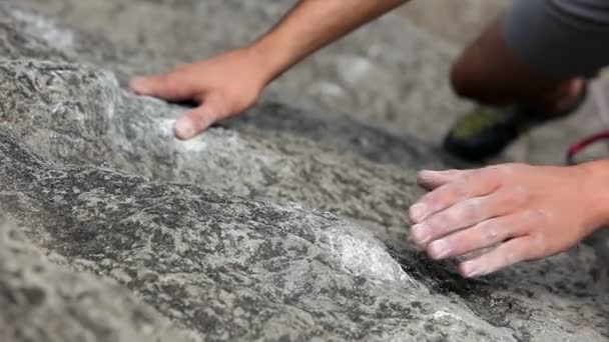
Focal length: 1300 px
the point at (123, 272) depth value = 1.07 meters
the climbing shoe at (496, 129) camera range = 1.91 meters
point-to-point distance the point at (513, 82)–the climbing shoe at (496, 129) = 0.11 meters
